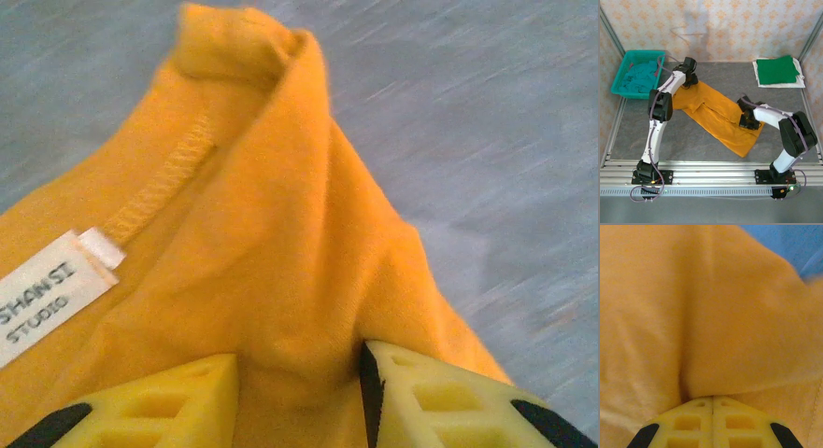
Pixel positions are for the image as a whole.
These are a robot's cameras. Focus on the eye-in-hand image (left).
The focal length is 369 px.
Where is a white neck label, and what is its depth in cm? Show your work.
Position in the image: (36, 298)
Endpoints: (25, 262), (67, 319)
Size in pixels = √((67 - 25)² + (319 - 262)²) = 71 px
Physical size ≈ 1.7 cm
Depth = focal length × physical size / size in pixels = 369 × 1.7 / 71 = 8.8 cm
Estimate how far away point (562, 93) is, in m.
0.116
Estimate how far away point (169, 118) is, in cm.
9.7
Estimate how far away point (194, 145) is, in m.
0.097
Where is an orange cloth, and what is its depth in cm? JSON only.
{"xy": [270, 233], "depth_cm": 9.1}
